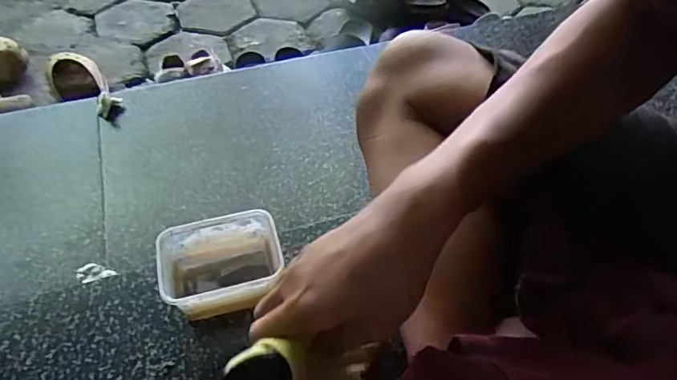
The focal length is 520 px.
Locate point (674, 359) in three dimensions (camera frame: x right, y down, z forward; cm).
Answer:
(19.5, 9.8, 30.1)

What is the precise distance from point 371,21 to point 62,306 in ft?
3.358

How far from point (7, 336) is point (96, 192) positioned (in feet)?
1.098

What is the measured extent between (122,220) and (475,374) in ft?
1.956

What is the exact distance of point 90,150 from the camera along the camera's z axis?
2.698ft

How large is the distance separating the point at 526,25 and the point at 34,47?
1129mm

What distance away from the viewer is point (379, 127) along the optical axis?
1.556 feet

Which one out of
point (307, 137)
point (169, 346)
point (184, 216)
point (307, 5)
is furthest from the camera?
point (307, 5)

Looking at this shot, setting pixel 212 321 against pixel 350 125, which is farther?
pixel 350 125

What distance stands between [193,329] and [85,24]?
1126 mm

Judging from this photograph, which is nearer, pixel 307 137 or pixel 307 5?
pixel 307 137

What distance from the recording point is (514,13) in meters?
1.393

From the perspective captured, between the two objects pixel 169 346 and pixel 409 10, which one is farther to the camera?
pixel 409 10

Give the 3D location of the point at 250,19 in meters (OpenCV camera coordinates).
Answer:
(-0.232, -0.451, 1.375)

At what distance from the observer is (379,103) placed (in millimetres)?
478

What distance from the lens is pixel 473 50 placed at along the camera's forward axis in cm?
46.9

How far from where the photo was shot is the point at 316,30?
4.451 ft

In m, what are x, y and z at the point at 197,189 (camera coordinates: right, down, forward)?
(-0.213, -0.001, 0.787)

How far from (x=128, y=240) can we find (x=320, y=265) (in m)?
0.494

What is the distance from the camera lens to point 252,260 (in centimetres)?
52.4

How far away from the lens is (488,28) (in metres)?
1.081

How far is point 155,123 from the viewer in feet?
2.901

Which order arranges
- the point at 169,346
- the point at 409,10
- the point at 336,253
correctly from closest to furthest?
the point at 336,253 → the point at 169,346 → the point at 409,10
